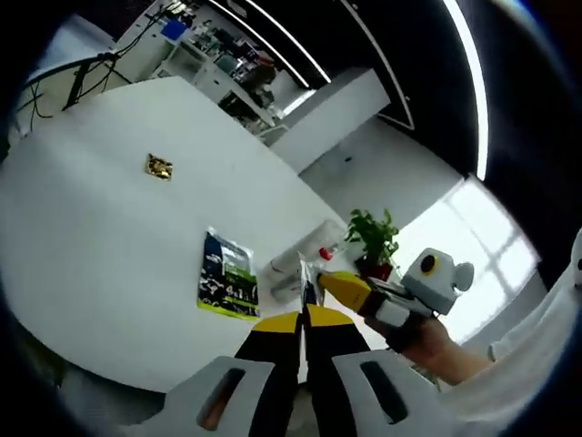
- depth at the spot at (288, 215): 0.731 m
- greater camera distance (the spot at (191, 228), the spot at (407, 167)): the spot at (407, 167)
- depth at the spot at (206, 172): 0.453 m
- the spot at (147, 304) distance to camera: 0.164 m
